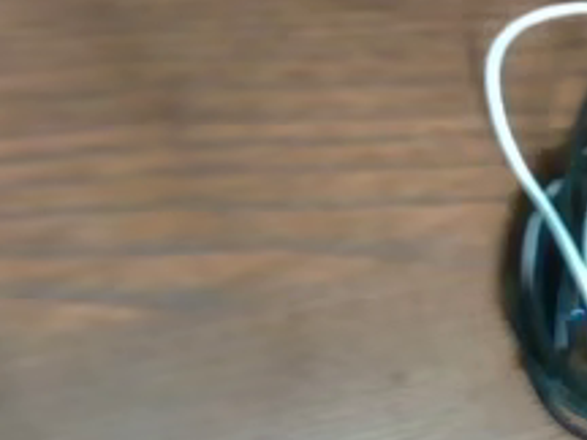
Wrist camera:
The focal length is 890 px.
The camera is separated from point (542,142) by 35.3 cm.
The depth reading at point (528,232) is 33.0 cm.
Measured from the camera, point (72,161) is 33.8 cm away.
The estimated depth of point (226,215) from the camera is 34.0 cm.
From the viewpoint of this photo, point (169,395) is 33.2 cm away.
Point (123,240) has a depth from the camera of 33.7 cm.
